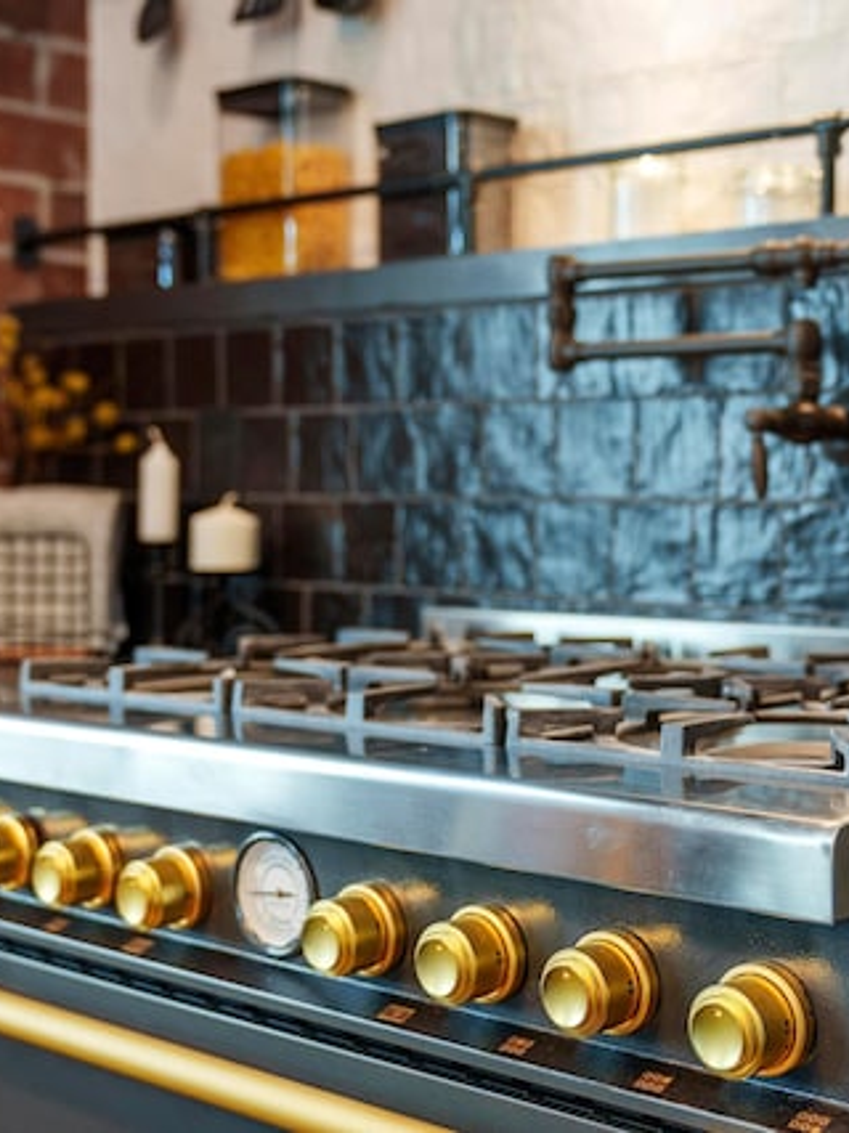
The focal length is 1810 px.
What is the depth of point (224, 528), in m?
2.389
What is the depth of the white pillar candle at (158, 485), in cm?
250.6
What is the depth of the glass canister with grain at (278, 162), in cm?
248.0
